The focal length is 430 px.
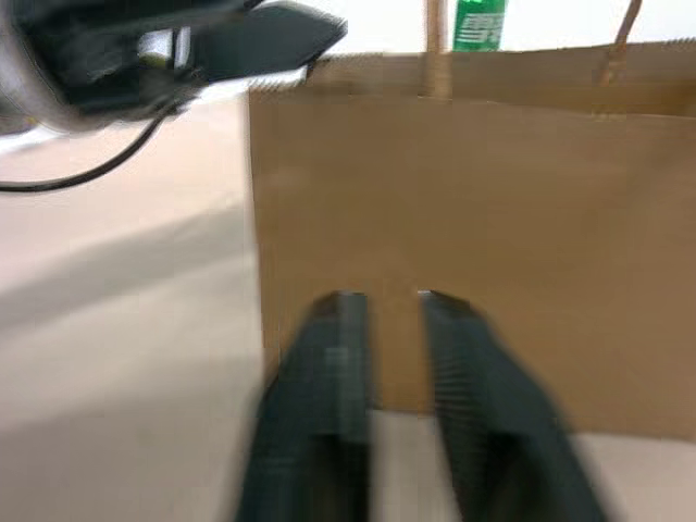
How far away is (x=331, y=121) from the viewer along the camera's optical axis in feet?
0.35

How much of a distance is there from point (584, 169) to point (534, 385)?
65mm

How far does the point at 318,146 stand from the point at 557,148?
59 mm

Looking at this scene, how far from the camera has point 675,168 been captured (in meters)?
0.10

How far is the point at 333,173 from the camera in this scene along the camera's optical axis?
0.11m

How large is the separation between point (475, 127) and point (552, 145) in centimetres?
1.9

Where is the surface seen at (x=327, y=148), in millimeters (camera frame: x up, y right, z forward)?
(29, -4, 111)

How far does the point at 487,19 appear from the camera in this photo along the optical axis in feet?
1.59

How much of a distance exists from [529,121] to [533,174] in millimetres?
14

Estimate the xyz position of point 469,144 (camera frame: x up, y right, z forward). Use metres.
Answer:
(0.029, 0.031, 0.106)

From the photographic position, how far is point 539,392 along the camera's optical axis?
65 mm

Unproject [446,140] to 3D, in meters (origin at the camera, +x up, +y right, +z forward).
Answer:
(0.030, 0.025, 0.106)

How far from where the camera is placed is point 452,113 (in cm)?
10.2

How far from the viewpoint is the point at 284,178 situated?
0.384 ft

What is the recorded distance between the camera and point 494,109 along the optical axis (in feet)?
0.33

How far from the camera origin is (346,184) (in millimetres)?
115
